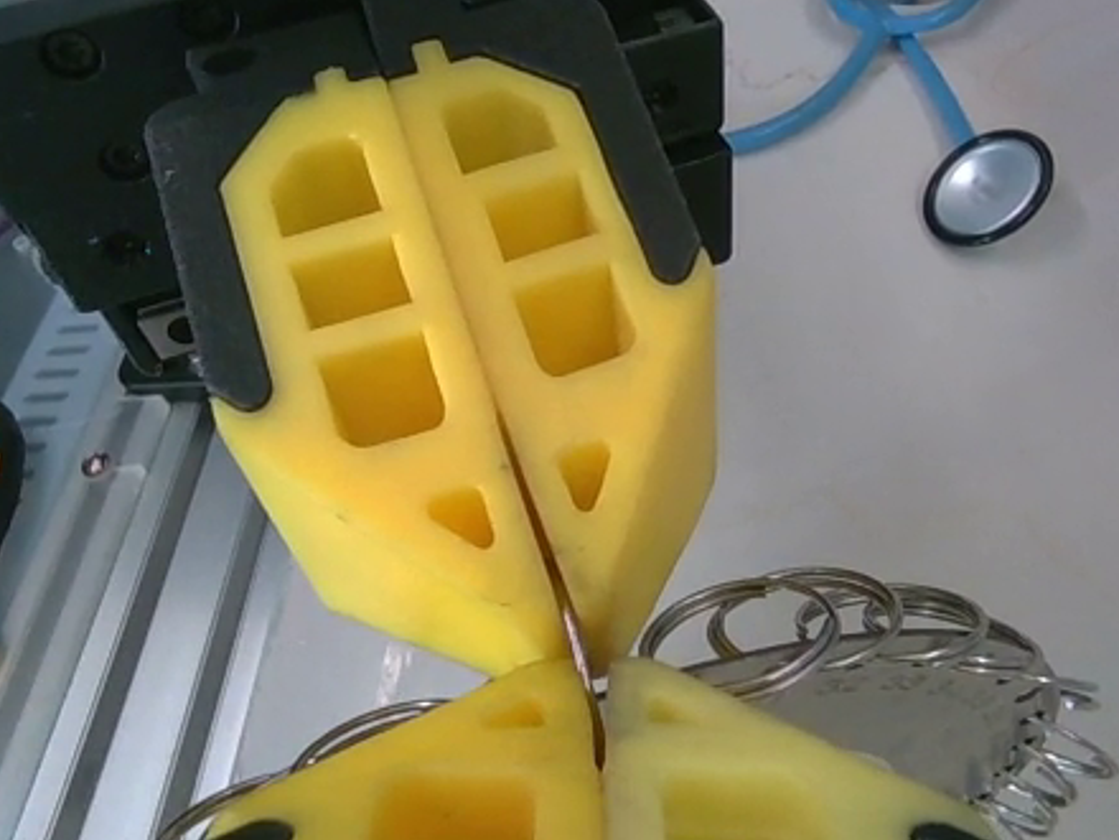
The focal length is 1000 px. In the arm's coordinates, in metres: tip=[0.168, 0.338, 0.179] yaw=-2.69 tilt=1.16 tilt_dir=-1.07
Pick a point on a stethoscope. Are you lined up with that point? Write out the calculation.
Stethoscope: pixel (990, 184)
Where the gripper would land if it went straight down: (602, 713)
Gap right in the picture: about 0.117 m
Gap up in the picture: about 0.230 m
Picture right, in the arm's axes = (cos(yaw), sin(yaw)) = (cos(-2.69), sin(-2.69)) = (-0.900, -0.436)
Picture up, in the arm's axes = (-sin(yaw), cos(yaw)) = (0.436, -0.900)
Move = gap right * picture right + gap up * picture up = 0.117 * (-0.900, -0.436) + 0.230 * (0.436, -0.900) = (-0.005, -0.258) m
Goal = tip + move = (0.168, 0.338) + (-0.005, -0.258) = (0.163, 0.080) m
Distance to move = sqrt((-0.005)^2 + (-0.258)^2) = 0.258 m
Lined up (within 0.02 m)? 0.258 >= 0.02, so no
